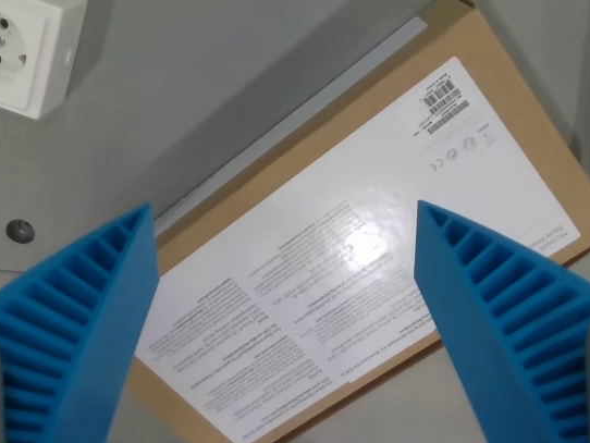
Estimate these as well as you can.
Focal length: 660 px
Operator: What's the distance from my viewpoint to the spot at pixel (478, 54)? Reply in plain English.
Robot: It's about 32.5 cm away.
Operator: Find a white printed label. Give the pixel, then the depth in centimetres.
Robot: (367, 263), 37.4 cm
Operator: Depth estimate for the spot at pixel (453, 210), please. Reply in plain English.
Robot: Around 36.1 cm.
Operator: So how far away from us is the flat brown cardboard box at (525, 110) in this picture? Reply in plain English.
Robot: The flat brown cardboard box at (525, 110) sits about 33.8 cm away.
